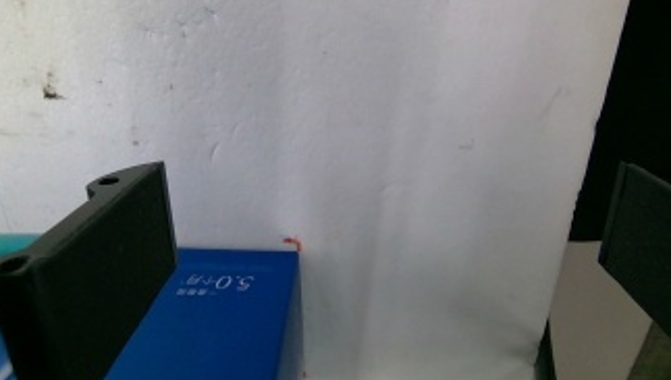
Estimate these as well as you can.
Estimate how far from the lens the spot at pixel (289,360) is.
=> 20.8 centimeters
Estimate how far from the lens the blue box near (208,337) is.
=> 18.7 centimeters
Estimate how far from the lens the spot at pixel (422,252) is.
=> 24.4 centimeters
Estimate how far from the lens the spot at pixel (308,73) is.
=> 20.4 centimeters
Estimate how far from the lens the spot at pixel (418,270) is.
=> 24.9 centimeters
